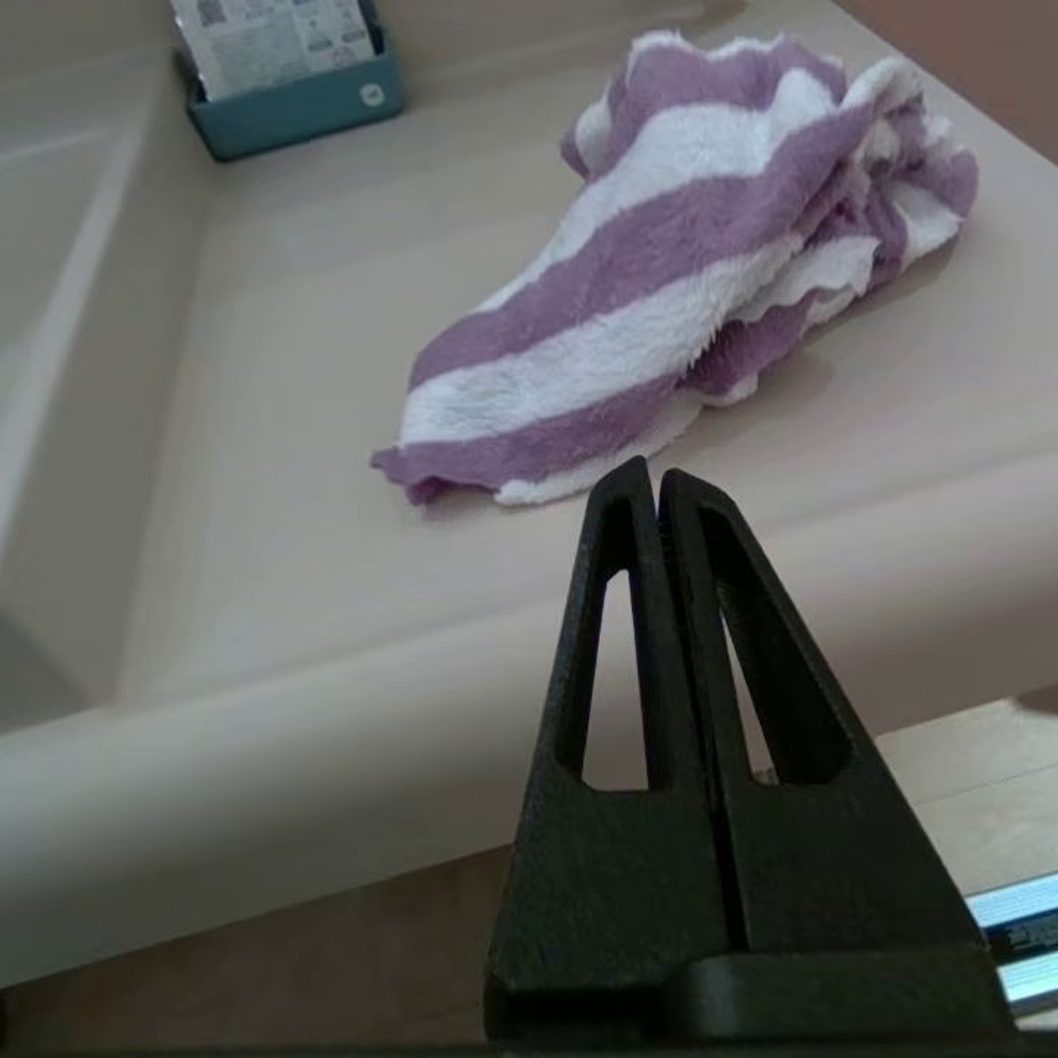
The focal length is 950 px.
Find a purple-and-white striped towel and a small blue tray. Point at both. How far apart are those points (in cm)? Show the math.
Purple-and-white striped towel: at (778, 178), depth ≈ 28.3 cm
Small blue tray: at (281, 115), depth ≈ 50.7 cm
Gap in the image plane ≈ 25.4 cm
Depth gap = 50.7 − 28.3 = 22.4 cm
Straight-line distance = √(gap in the image plane² + depth gap²) = √(25.4² + 22.4²) = 33.9 cm
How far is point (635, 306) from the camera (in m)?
0.292
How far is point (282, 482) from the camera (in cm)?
33.9
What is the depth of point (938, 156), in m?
0.342
